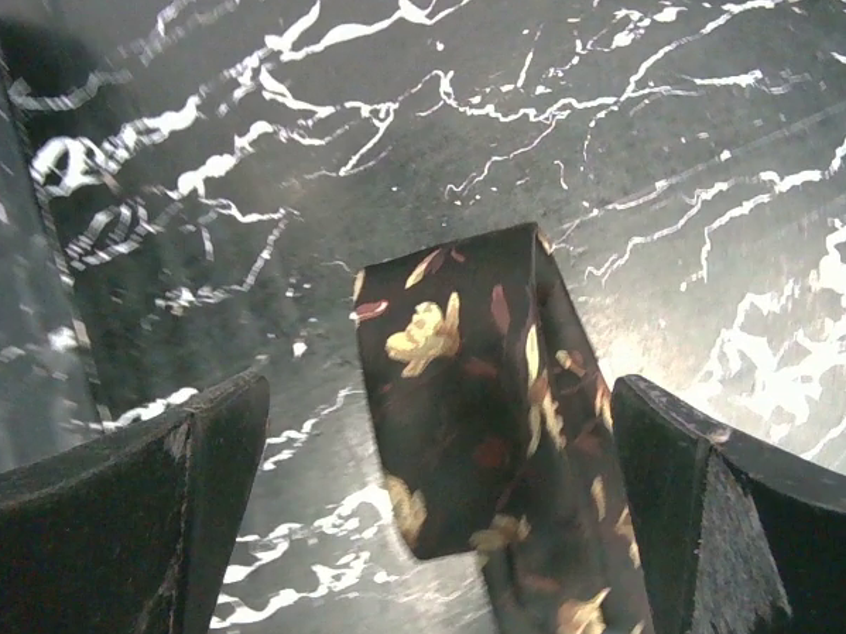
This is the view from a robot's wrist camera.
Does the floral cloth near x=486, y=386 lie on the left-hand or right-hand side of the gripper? Right.
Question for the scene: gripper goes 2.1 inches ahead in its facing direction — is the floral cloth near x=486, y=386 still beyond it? No.
